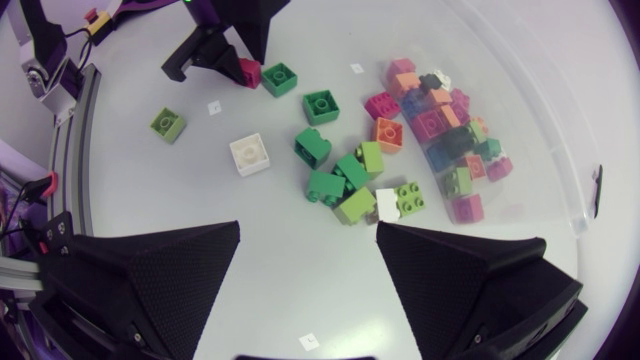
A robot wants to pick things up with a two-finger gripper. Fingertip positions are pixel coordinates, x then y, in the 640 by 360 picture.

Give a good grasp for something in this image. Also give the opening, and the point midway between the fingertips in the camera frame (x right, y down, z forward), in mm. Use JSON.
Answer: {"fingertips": [[227, 167], [275, 149]], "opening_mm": 53, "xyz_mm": [-62, -10, 230]}

